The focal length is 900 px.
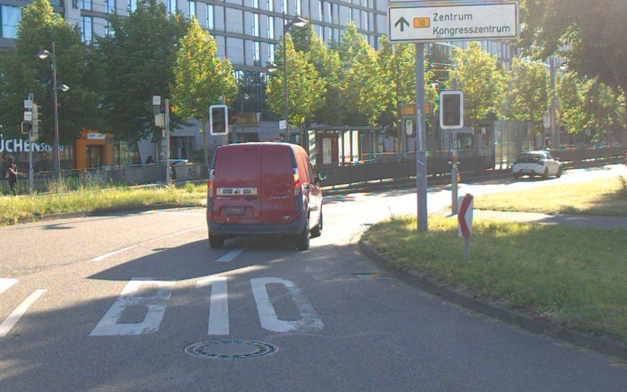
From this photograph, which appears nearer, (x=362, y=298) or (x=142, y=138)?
(x=362, y=298)

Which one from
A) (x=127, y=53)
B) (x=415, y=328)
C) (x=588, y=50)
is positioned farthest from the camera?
(x=127, y=53)

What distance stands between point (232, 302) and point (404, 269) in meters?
2.87

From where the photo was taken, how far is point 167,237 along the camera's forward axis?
17.3 metres

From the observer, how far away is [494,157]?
5218 centimetres

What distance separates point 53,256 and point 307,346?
7822 millimetres

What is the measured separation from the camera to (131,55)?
5985 centimetres

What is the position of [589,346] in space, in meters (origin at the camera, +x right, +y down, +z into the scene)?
(2.23, 1.16, 7.58)

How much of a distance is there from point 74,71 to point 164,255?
4102 centimetres

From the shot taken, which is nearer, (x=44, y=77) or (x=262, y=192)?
(x=262, y=192)

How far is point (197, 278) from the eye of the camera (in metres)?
11.7

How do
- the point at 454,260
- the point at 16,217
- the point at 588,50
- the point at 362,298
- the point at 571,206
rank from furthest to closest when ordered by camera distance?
the point at 588,50 > the point at 571,206 > the point at 16,217 > the point at 454,260 > the point at 362,298

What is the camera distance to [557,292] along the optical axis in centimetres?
892

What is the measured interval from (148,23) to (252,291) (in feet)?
171

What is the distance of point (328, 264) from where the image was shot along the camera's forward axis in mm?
13410

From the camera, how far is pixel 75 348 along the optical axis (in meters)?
7.33

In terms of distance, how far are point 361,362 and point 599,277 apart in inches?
159

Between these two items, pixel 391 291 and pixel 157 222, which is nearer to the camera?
pixel 391 291

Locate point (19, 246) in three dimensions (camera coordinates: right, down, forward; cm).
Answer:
(-519, 85, 1552)

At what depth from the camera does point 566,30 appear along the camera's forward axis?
25.0m

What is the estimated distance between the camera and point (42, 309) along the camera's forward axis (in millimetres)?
9293

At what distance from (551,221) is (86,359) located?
1569 centimetres

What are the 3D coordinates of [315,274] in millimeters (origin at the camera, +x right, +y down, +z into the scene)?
(23, 1011, 12315)
